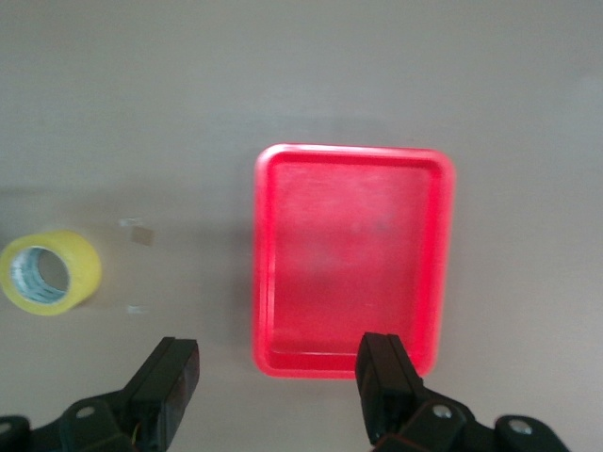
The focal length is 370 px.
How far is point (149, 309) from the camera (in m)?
0.54
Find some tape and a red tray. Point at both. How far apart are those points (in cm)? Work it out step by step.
Tape: pixel (25, 287), depth ≈ 48.7 cm
Red tray: pixel (352, 220), depth ≈ 52.0 cm
Gap across the image ≈ 45.4 cm
Depth gap = 52.0 - 48.7 = 3.3 cm
Distance = √(gap across the image² + depth gap²) = √(45.4² + 3.3²) = 45.5 cm
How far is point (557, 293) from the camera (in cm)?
54.5
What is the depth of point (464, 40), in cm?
48.4
